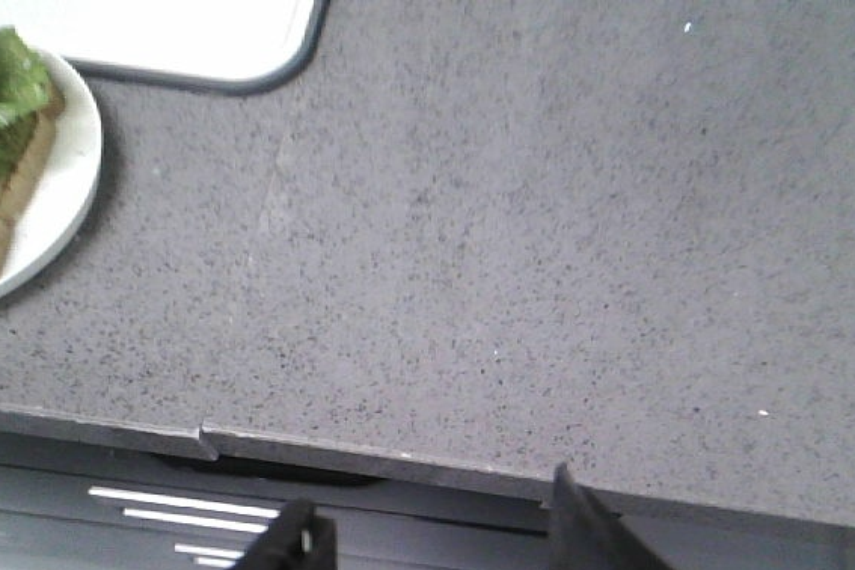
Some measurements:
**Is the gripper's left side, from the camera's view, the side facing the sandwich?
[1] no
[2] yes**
2

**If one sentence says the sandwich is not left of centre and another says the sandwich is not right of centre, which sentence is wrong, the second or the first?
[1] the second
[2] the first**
2

